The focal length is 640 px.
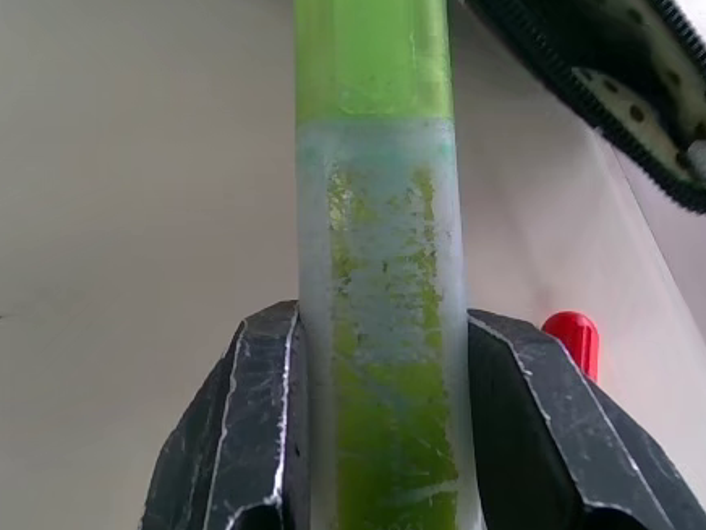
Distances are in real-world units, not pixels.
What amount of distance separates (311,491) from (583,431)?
36mm

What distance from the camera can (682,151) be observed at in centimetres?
15.7

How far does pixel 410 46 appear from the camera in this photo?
0.302 feet

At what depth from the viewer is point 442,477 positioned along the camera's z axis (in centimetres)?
8.3

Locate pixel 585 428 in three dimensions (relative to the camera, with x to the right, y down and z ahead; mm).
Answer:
(23, 17, 65)

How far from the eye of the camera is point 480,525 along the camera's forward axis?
3.38 inches

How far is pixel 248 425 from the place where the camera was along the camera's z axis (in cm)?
6.4

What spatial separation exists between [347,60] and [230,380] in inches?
1.89

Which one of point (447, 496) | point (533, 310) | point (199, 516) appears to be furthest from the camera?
point (533, 310)

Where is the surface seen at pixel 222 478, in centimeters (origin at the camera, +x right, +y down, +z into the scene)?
(-1.2, 2.0, 5.9)

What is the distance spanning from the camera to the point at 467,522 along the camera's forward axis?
84mm

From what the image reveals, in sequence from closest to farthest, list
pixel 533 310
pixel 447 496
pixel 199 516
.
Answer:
1. pixel 199 516
2. pixel 447 496
3. pixel 533 310

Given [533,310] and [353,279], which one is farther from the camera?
[533,310]

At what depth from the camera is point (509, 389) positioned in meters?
0.075

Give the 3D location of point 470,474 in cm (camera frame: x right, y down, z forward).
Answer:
(1.5, 2.7, 8.5)

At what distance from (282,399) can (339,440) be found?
0.059ft

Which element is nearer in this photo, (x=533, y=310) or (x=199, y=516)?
(x=199, y=516)

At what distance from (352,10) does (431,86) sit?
0.053 feet

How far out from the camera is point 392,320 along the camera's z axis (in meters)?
0.085

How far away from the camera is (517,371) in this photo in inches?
2.93

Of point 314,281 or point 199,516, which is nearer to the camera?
point 199,516
